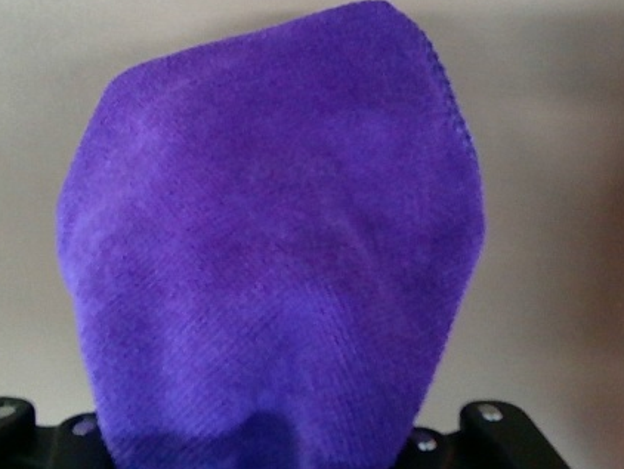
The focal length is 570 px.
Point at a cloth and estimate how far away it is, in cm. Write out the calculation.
Location: (271, 207)
Endpoints: (79, 329), (482, 228)
Size in pixels = √((482 − 79)² + (329 − 228)²) = 415 px
Real size ≈ 8.6 cm
Distance from the camera = focal length × real size ÷ size in pixels = 570 × 8.6 ÷ 415 = 11.8 cm
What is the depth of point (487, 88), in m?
0.20
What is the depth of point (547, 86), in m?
0.20
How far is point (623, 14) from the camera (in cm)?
19.3
